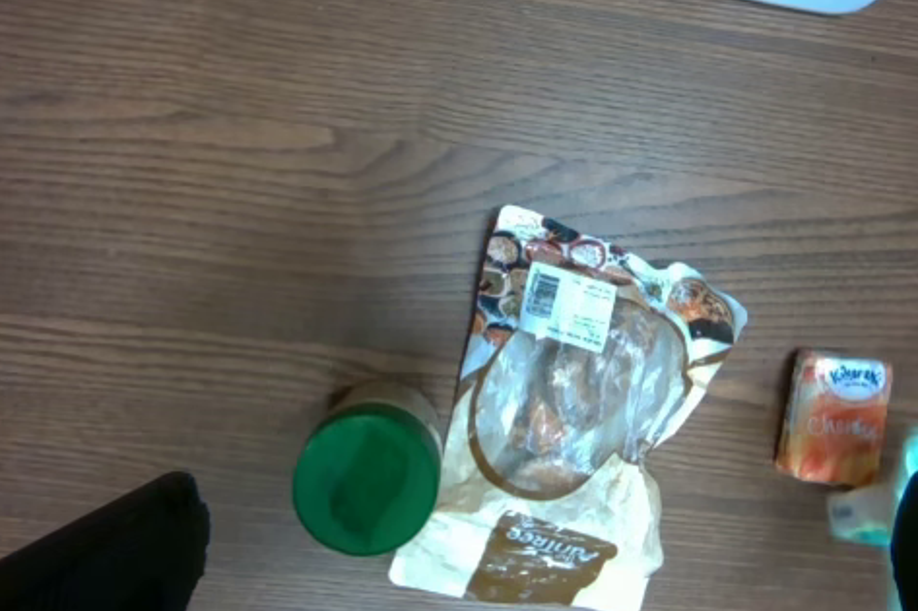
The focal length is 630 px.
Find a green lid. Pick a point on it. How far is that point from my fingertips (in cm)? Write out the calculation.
Where the fingertips would meet: pixel (511, 511), depth: about 9.5 cm
Green lid: pixel (369, 460), depth: about 28.3 cm
Ahead = object depth - fingertip depth = 28.3 - 9.5 = 18.8 cm
Right of the fingertips: about -6.5 cm
Down from the fingertips: about 4.3 cm
Total distance = sqrt(ahead^2 + right^2 + down^2) = sqrt(18.8^2 + (-6.5)^2 + 4.3^2) = 20.4 cm
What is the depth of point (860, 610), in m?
0.40
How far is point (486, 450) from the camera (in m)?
0.35
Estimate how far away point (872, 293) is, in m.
0.40
